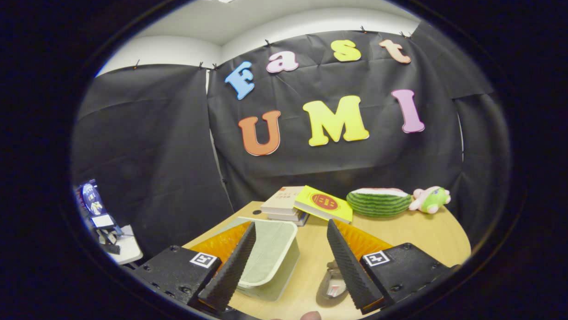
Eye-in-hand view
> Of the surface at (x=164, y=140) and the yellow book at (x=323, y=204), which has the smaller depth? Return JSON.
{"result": "yellow book at (x=323, y=204)"}
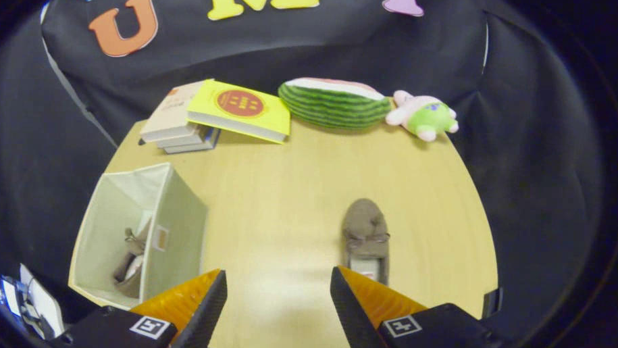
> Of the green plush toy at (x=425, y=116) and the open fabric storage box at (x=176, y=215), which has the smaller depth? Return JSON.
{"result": "open fabric storage box"}
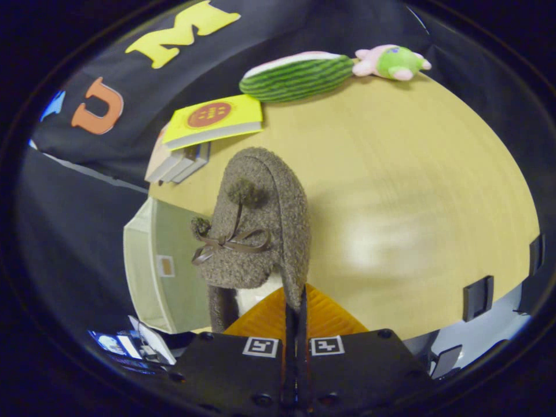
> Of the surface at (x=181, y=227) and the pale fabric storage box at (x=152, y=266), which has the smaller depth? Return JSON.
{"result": "pale fabric storage box at (x=152, y=266)"}
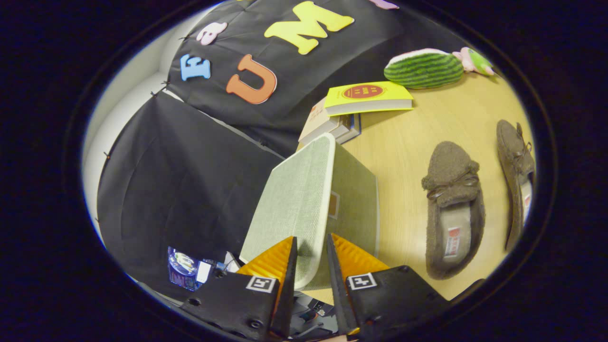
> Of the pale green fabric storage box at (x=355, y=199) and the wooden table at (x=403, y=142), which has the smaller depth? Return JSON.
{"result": "pale green fabric storage box"}
